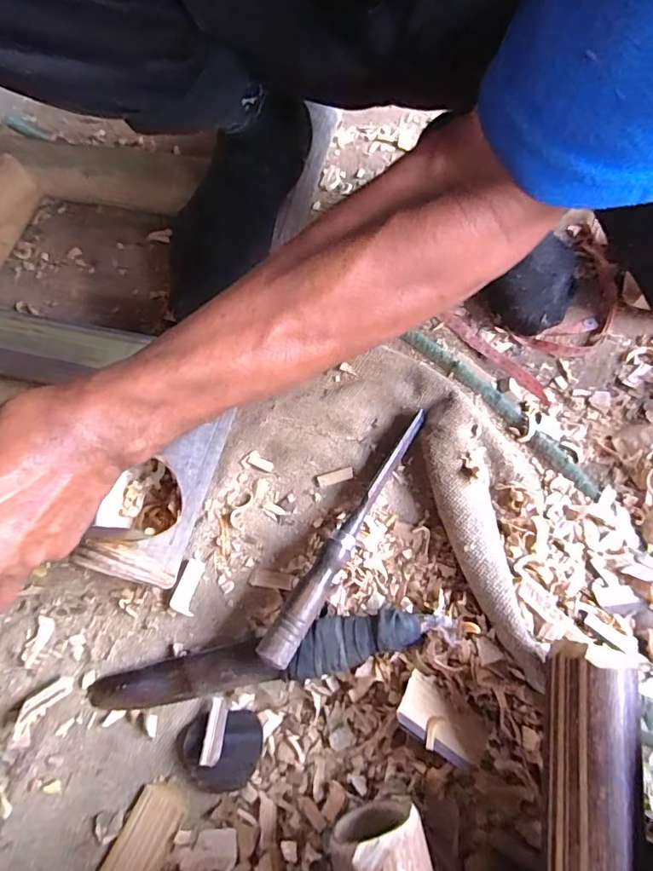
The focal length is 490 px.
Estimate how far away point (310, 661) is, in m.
0.36
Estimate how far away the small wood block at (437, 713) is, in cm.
33.3
